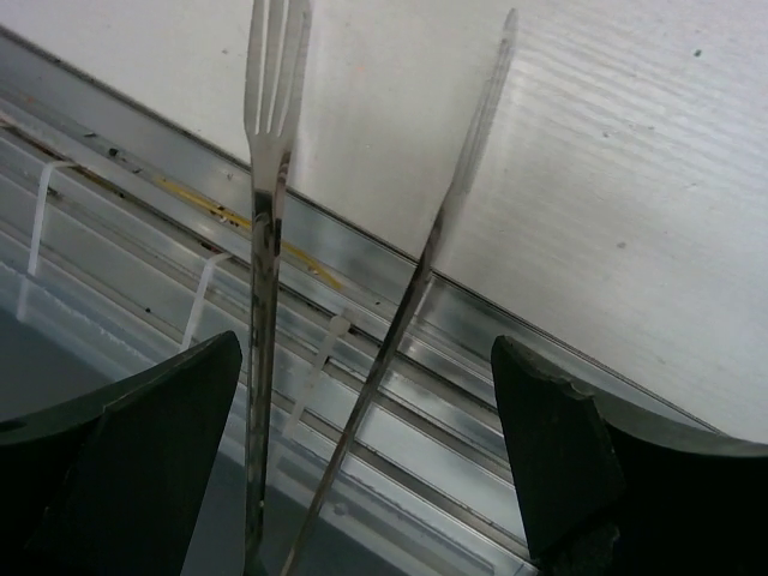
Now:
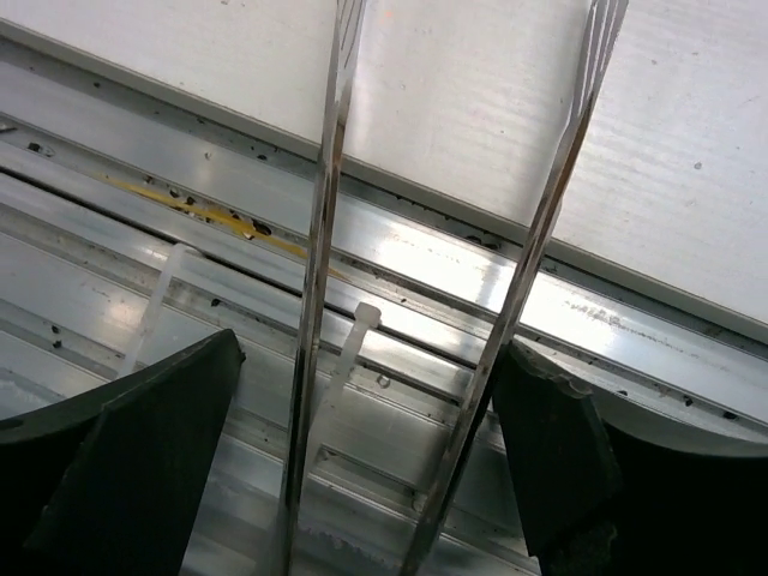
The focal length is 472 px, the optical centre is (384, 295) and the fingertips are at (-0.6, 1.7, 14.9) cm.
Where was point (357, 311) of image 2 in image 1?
[336, 313]
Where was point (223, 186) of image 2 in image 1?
[241, 203]
